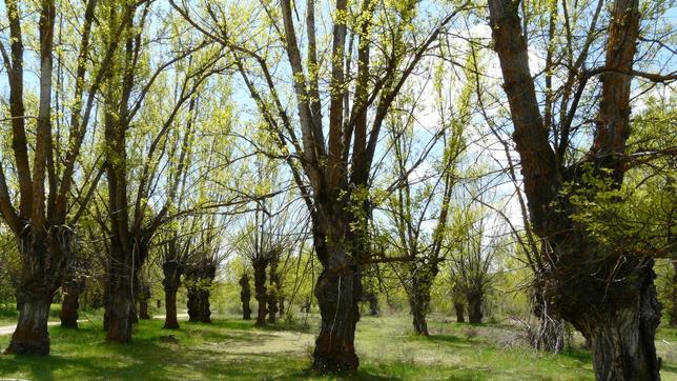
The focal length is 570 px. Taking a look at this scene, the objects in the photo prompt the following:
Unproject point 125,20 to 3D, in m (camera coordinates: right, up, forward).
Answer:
(-4.96, 3.95, 13.34)

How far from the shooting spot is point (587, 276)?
6.55 m

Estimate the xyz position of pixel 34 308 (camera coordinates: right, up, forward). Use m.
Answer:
(-6.93, -2.69, 13.04)

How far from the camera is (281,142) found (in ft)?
35.8

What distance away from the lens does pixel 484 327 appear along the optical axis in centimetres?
3141

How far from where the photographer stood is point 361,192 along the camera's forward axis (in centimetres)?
855

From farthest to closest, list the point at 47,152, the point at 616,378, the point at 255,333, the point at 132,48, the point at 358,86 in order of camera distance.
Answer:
the point at 255,333 → the point at 132,48 → the point at 47,152 → the point at 358,86 → the point at 616,378

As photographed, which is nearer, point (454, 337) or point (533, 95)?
point (533, 95)

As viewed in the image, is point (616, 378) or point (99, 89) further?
point (99, 89)

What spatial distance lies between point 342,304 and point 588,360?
1032 cm

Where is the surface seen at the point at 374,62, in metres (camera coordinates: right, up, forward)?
(0.62, 2.17, 9.74)

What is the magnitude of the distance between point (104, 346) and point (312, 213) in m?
8.66

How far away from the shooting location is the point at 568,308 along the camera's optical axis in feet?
22.2

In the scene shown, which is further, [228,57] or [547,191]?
[228,57]

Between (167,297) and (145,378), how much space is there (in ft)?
51.0

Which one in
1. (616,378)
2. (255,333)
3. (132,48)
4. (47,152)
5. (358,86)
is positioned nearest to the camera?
(616,378)

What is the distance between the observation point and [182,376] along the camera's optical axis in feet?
38.7

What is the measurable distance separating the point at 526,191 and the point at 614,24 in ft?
7.16

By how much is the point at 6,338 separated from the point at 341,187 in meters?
13.4

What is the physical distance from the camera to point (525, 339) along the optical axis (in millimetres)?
14984

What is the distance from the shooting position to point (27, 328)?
12992mm

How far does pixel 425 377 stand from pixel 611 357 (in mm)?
6143

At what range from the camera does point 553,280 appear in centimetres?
657
